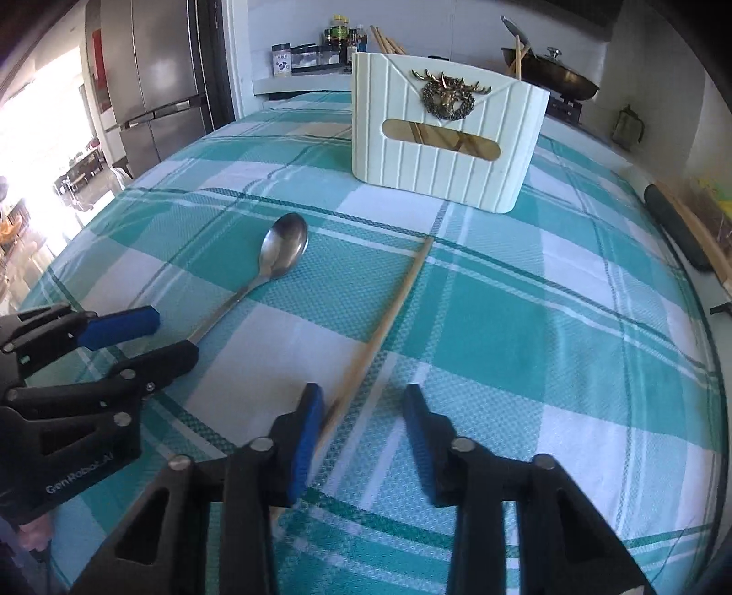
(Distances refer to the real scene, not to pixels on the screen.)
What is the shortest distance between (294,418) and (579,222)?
1.081 feet

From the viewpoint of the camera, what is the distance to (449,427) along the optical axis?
0.287ft

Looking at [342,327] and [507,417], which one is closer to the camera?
[507,417]

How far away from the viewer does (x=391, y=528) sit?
0.294 ft

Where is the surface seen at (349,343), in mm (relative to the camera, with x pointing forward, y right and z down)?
(142, -6, 14)

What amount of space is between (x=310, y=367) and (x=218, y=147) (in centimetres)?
38.8

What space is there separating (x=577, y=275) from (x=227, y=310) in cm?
25.9

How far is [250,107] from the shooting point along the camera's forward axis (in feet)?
1.992

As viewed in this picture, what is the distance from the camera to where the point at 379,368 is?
13.3 centimetres

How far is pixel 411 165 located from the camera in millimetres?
209

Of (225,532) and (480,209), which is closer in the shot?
(225,532)

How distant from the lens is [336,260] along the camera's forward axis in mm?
177

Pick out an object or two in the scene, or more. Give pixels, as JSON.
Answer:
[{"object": "wok", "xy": [549, 78]}, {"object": "fridge", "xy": [151, 83]}]

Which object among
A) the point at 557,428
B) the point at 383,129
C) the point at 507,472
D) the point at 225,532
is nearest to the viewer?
the point at 225,532

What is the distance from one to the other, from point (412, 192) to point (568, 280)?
15.3 cm

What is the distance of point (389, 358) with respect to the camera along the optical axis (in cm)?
13.6

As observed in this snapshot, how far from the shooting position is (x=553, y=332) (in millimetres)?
147

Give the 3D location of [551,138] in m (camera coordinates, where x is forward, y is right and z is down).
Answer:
(0.418, 0.420, -0.391)
